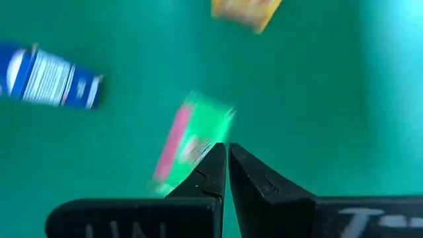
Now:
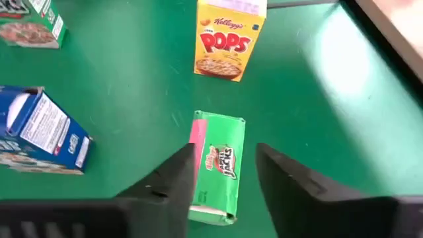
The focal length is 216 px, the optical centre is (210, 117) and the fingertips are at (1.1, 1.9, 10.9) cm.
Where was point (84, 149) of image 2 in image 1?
[93, 90]
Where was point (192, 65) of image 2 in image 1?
[210, 7]
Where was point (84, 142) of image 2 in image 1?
[93, 83]
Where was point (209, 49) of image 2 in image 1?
out of view
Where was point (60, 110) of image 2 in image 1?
[61, 60]
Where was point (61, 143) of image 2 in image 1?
[67, 91]
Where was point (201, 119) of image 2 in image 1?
[187, 107]
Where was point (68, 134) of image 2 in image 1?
[74, 81]
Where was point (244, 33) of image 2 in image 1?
out of view
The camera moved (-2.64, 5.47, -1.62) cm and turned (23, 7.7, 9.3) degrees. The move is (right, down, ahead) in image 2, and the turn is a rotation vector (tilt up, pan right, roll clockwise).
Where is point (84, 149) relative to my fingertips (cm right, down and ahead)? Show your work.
Same point in image 1: (93, 90)
Lens distortion: small
Corrected for the turn = (93, 90) rotated by (-23, -7.7, -9.3) degrees = (49, 205)
Shift in y = 205 - 149 = 56 px
Pixels from centre = 205 - 117 = 88 px
Depth = (focal length * move down - pixels from centre * move ahead) / shift = (216 * 5.47 - 88 * (-1.62)) / 56 = (1181.52 - (-142.56)) / 56 = 1324.08 / 56 = 23.6 cm
Right of the camera ~ -13.9 cm
Down from the camera ~ 3.6 cm
From the fingertips = (right, down, depth) - fingertips = (-13.9, 3.6, 23.6) - (1.1, 1.9, 10.9) = (-15.0, 1.7, 12.7) cm
Between the fingers? no
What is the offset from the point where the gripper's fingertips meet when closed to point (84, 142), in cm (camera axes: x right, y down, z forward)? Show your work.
Same point in image 1: (93, 83)
Lens distortion: small
Corrected for the turn = (93, 83) rotated by (-23, -7.7, -9.3) degrees = (50, 197)
Shift in y = 197 - 142 = 55 px
Pixels from centre = 197 - 117 = 80 px
Depth = (focal length * move down - pixels from centre * move ahead) / shift = (216 * 5.47 - 80 * (-1.62)) / 55 = (1181.52 - (-129.6)) / 55 = 1311.12 / 55 = 23.8 cm
Right of the camera ~ -14.1 cm
Down from the camera ~ 2.8 cm
From the fingertips = (right, down, depth) - fingertips = (-14.1, 2.8, 23.8) - (1.1, 1.9, 10.9) = (-15.2, 0.9, 12.9) cm
Between the fingers? no
